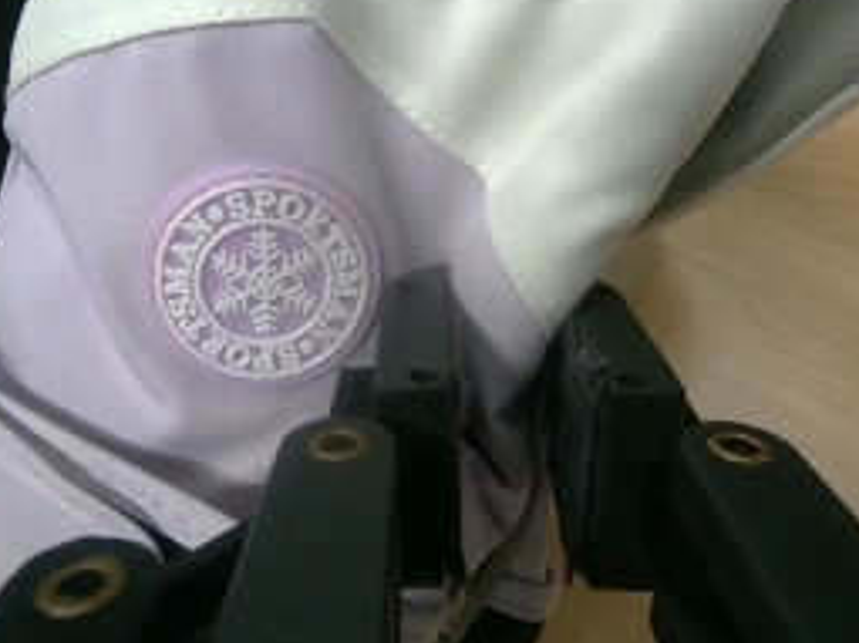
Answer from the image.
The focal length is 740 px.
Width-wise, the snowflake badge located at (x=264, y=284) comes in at 27 millimetres.
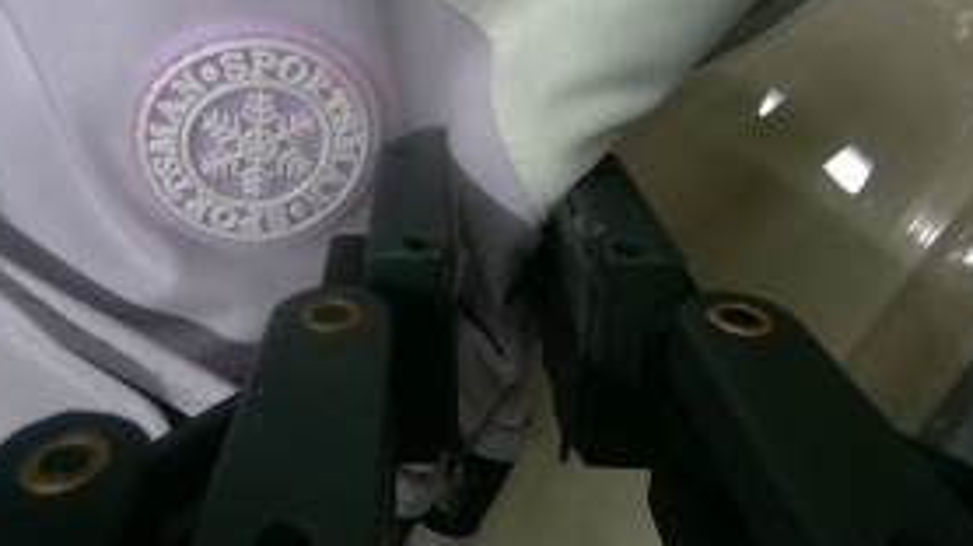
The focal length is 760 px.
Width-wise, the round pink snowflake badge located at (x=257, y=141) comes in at 28 millimetres.
